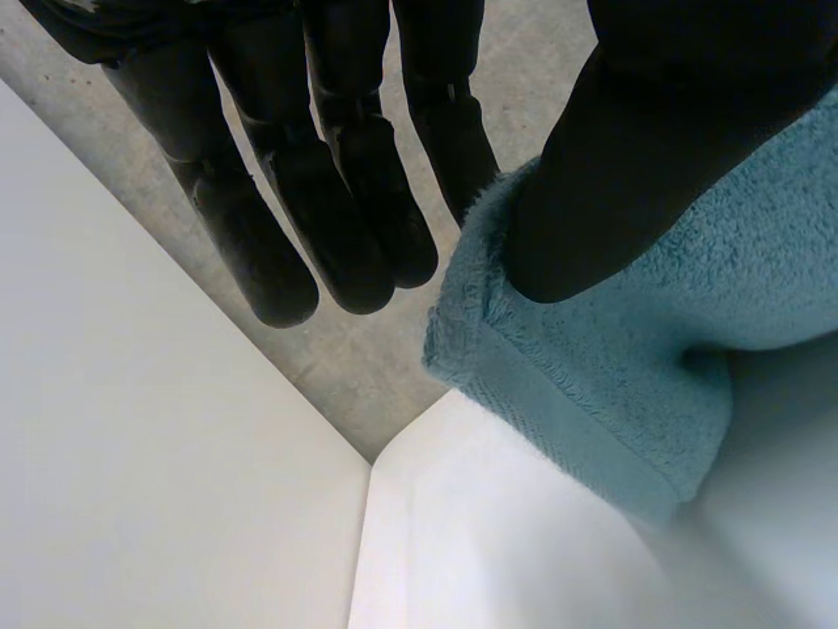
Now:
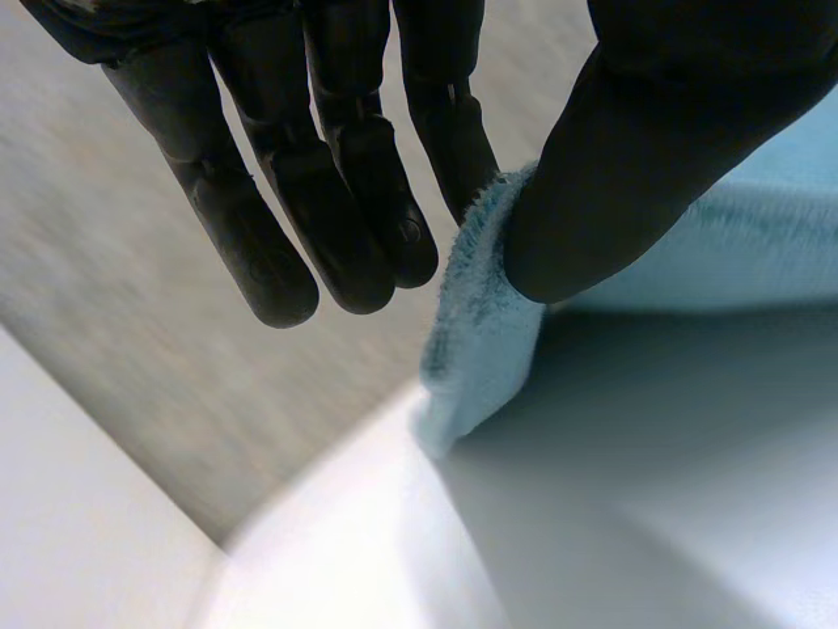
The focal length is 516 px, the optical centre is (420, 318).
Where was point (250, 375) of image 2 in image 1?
[399, 339]
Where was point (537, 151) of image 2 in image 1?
hidden
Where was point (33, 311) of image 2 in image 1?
[220, 276]
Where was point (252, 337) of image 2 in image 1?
[402, 304]
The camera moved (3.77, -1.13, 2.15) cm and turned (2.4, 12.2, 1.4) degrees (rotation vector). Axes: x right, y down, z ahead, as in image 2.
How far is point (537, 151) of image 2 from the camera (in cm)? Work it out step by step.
Same point in image 1: hidden, so can't triangulate
Estimated depth: about 63.7 cm
